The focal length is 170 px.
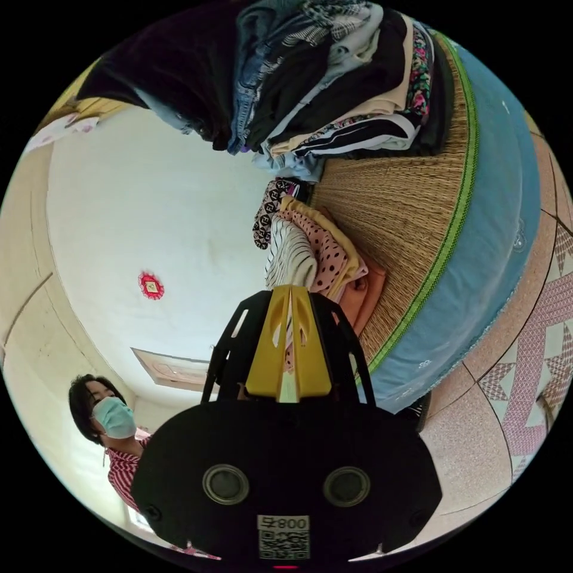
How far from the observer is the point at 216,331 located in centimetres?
134.5
